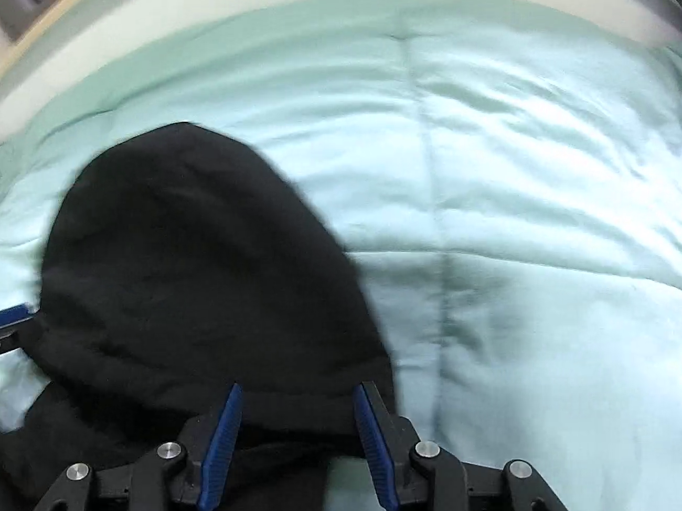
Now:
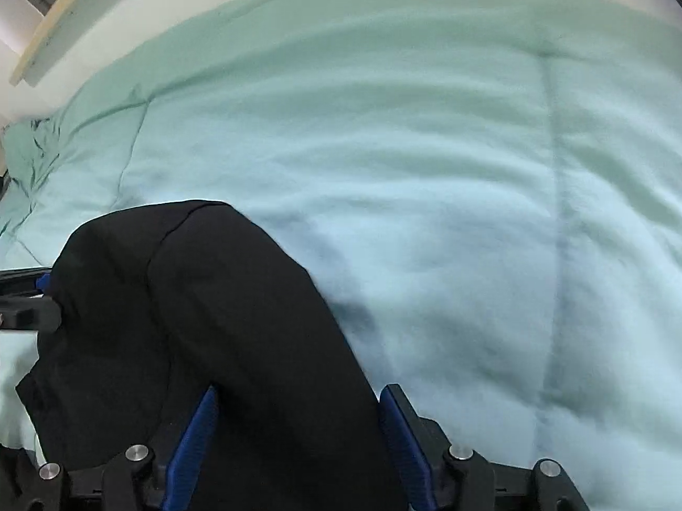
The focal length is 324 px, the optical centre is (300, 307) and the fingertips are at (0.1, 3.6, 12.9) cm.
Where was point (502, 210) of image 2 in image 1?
[380, 124]
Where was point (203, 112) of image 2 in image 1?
[174, 105]
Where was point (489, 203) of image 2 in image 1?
[371, 122]
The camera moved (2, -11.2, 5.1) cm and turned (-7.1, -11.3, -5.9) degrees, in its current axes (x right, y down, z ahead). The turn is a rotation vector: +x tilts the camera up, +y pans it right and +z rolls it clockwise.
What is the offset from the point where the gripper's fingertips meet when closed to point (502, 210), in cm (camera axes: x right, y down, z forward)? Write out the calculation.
Same point in image 1: (380, 124)
Lens distortion: too large to triangulate
Depth ≈ 12.9 cm
Right of the camera ≈ 9.7 cm
Down from the camera ≈ -4.7 cm
From the fingertips = (right, down, depth) - fingertips = (9.7, -4.7, 12.9) - (0.1, 3.6, 12.9) = (9.6, -8.3, 0.0) cm
Between the fingers? no
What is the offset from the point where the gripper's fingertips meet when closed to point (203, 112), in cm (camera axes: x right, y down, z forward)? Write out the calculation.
Same point in image 1: (174, 105)
Lens distortion: too large to triangulate
Depth ≈ 24.4 cm
Right of the camera ≈ -8.8 cm
Down from the camera ≈ -17.6 cm
From the fingertips = (right, down, depth) - fingertips = (-8.8, -17.6, 24.4) - (0.1, 3.6, 12.9) = (-8.9, -21.2, 11.5) cm
Between the fingers? no
